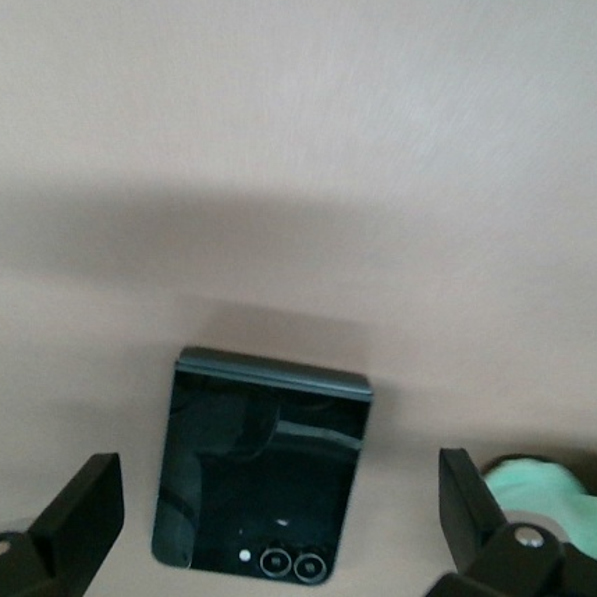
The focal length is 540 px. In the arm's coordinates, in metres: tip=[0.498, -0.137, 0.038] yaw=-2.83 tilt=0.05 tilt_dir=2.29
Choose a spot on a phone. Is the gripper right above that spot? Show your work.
Phone: pixel (260, 478)
Spot straight below the gripper: (283, 426)
Gap right in the picture ≈ -0.008 m
Gap up in the picture ≈ -0.019 m
Picture right, in the arm's axes = (cos(yaw), sin(yaw)) = (cos(-2.83), sin(-2.83)) = (-0.952, -0.307)
Picture up, in the arm's axes = (-sin(yaw), cos(yaw)) = (0.307, -0.952)
Move = gap right × picture right + gap up × picture up = -0.008 × (-0.952, -0.307) + (-0.019) × (0.307, -0.952) = (0.002, 0.021) m
Goal = tip + move = (0.498, -0.137) + (0.002, 0.021) = (0.500, -0.116) m
Distance to move = √(0.002² + 0.021²) = 0.021 m
Lined up (within 0.02 m)? 0.021 ≥ 0.02, so no
